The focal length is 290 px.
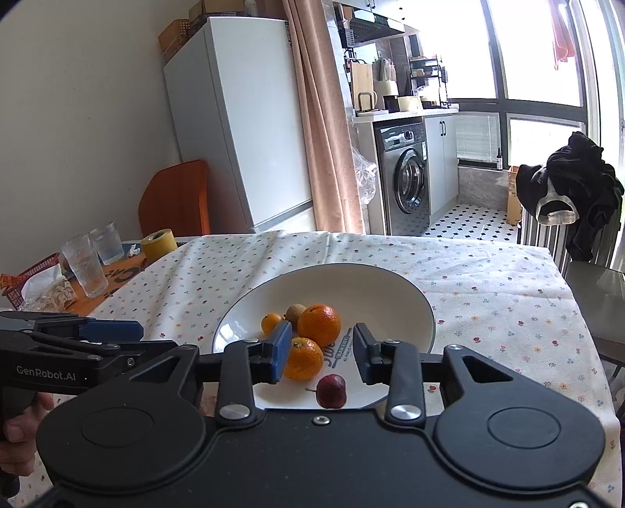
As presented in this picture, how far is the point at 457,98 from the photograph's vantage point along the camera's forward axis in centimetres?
218.3

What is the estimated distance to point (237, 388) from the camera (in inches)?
2.57

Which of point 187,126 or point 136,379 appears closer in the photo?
point 136,379

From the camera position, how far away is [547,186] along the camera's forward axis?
78.4 centimetres

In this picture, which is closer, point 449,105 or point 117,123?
point 117,123

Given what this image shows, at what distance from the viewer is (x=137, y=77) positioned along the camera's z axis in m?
1.00

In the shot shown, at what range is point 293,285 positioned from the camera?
0.34 meters

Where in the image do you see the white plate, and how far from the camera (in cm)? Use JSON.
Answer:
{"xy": [391, 287], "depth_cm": 30.0}

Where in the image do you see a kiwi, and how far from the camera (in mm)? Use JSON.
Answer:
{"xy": [295, 313], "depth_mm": 294}

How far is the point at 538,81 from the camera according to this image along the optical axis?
5.067 feet

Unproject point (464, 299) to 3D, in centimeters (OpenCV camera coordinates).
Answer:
(16.3, 4.8, 30.1)

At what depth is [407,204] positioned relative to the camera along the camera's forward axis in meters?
1.85

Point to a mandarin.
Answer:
(272, 322)

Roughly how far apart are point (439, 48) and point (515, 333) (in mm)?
2888

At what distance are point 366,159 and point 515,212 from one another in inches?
52.29

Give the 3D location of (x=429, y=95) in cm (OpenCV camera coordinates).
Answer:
(99.0, -147.6, 221.9)

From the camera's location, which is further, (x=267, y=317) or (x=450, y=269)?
(x=450, y=269)

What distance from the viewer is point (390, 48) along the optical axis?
7.372 feet

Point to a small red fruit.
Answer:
(331, 391)

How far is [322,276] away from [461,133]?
2.68m

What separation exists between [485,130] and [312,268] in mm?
2635
